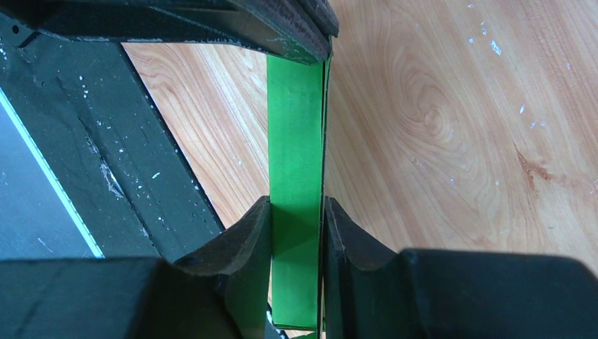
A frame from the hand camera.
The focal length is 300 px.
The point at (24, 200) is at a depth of 0.273 meters.
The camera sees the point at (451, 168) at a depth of 0.186 meters.
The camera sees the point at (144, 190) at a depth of 0.242 meters.
